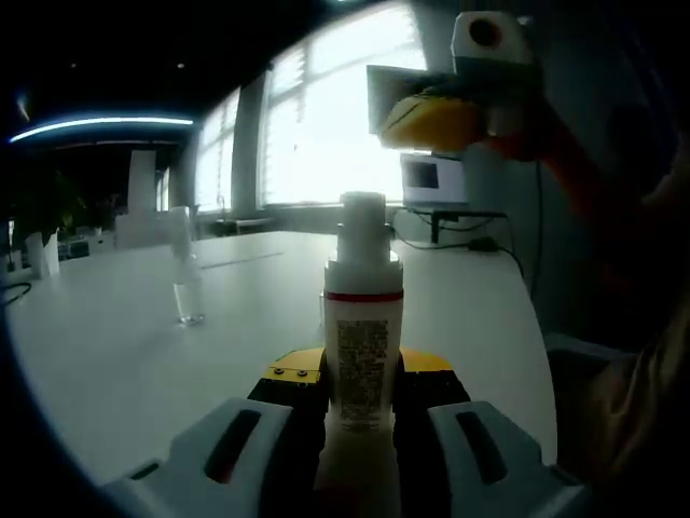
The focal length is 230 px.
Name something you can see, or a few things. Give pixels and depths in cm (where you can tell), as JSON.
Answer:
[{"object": "pump bottle", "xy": [363, 325], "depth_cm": 7.6}, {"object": "long white table", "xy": [118, 335]}, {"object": "clear cover", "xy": [185, 270]}]

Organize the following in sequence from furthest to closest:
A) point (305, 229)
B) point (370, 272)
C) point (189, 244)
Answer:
point (305, 229) → point (189, 244) → point (370, 272)

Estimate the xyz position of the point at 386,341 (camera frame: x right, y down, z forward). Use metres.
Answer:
(0.013, 0.033, 0.078)

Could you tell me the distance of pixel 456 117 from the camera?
9.1 cm

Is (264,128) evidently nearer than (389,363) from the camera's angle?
No

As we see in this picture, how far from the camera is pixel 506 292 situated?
266 millimetres

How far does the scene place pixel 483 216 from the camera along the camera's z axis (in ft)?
2.431

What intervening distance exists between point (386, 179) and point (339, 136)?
1.735ft

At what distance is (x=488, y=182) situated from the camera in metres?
0.891

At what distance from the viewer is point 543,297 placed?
0.773m

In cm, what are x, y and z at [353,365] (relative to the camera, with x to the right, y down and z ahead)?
(0.1, 4.3, 7.9)

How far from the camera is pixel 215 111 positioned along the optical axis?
2.823 m

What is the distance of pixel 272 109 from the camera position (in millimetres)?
1989

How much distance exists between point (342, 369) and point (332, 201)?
64.52 inches

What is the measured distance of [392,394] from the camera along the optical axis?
0.084 meters

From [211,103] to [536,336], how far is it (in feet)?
14.775

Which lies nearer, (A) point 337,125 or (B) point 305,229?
(A) point 337,125

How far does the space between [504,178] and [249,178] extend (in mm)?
2330
